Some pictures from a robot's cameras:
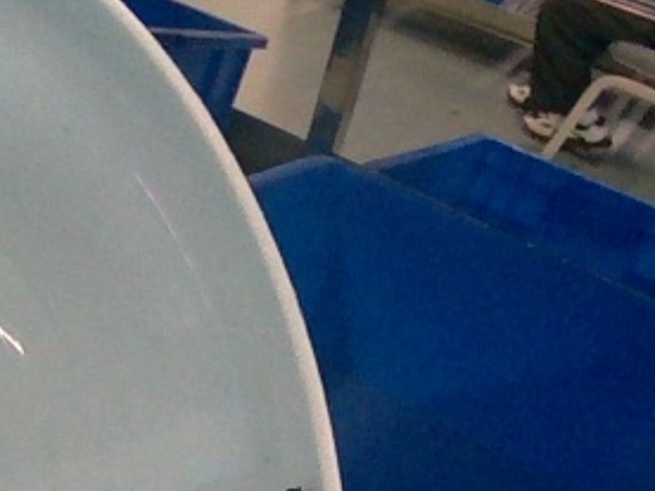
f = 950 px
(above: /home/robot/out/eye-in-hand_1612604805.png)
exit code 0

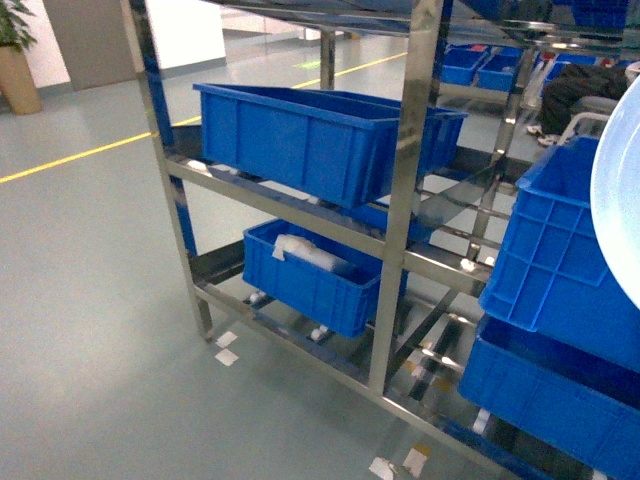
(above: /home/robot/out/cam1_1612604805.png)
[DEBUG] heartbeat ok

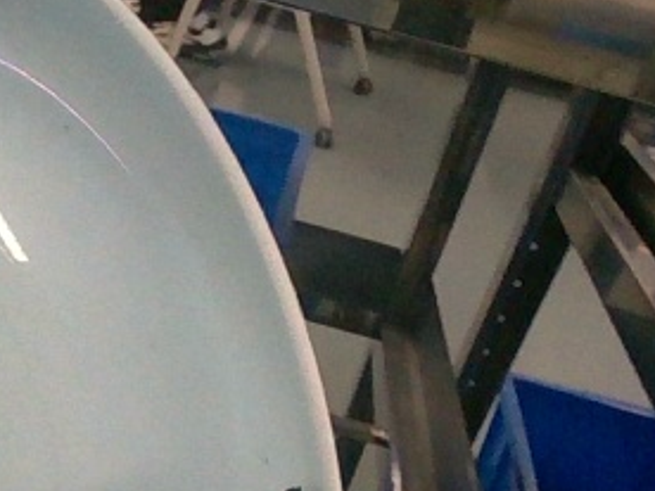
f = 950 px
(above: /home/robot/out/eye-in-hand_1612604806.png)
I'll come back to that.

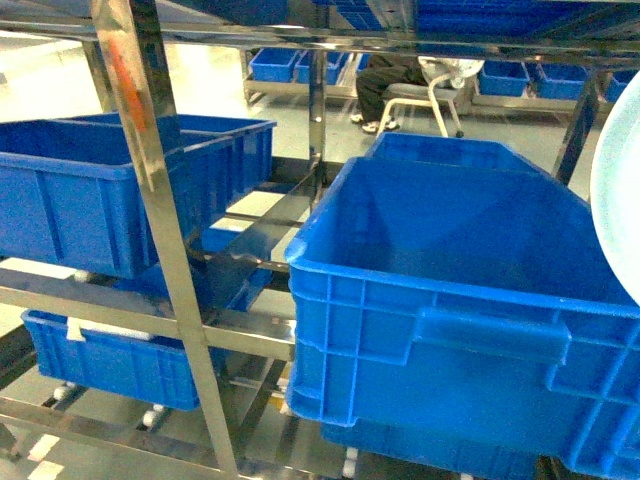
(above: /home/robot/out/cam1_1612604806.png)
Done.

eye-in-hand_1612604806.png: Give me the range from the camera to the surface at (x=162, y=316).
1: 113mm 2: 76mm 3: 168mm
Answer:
1
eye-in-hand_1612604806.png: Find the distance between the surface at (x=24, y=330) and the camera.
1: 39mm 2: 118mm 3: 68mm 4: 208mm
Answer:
2
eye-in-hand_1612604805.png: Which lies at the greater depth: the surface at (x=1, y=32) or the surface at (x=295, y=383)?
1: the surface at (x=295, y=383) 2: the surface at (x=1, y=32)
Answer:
2
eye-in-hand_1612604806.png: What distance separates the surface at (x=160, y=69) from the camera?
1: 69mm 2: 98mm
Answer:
2
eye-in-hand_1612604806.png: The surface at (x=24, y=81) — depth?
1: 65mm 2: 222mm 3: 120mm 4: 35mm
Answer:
3
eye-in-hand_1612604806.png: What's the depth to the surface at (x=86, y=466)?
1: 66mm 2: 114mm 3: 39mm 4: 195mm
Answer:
2
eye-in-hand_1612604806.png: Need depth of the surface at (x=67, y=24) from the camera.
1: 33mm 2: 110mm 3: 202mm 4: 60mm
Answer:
2
